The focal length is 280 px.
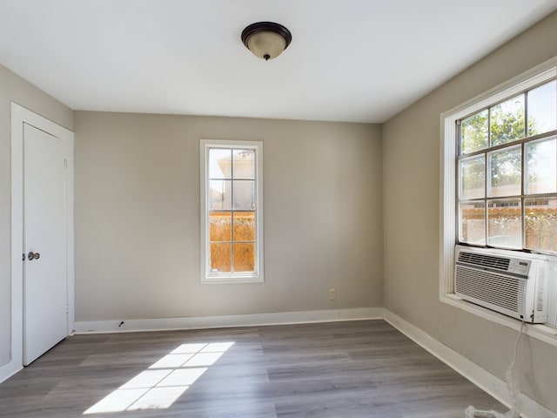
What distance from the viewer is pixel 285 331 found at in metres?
3.16

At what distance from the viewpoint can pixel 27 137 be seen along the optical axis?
8.04ft

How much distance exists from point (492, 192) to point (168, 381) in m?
2.93

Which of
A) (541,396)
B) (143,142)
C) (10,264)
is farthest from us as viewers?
(143,142)

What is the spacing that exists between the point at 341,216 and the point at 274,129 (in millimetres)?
1371

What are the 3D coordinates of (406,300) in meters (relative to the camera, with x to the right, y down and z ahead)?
(1.43, 1.02, 3.09)

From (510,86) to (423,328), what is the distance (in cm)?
223

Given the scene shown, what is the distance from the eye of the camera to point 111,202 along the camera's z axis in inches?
125

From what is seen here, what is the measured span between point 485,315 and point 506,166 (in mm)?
1108

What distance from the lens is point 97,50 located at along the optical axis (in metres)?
1.98

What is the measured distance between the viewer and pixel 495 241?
83.2 inches

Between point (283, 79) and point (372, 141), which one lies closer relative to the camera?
point (283, 79)

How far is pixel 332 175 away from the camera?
3512 millimetres

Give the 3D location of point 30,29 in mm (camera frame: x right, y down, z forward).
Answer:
(-1574, -1139, 1764)

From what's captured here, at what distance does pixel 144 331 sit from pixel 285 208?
2.15m

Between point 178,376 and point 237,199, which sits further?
point 237,199

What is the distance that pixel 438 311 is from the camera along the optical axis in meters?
2.60

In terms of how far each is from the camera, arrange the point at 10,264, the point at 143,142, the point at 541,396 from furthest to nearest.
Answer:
the point at 143,142, the point at 10,264, the point at 541,396

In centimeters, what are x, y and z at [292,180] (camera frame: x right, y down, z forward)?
(18, -35, 345)

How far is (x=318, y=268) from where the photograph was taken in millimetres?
3479

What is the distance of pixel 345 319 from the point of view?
348 cm

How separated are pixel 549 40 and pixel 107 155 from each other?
12.7 feet

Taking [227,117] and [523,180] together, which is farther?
[227,117]
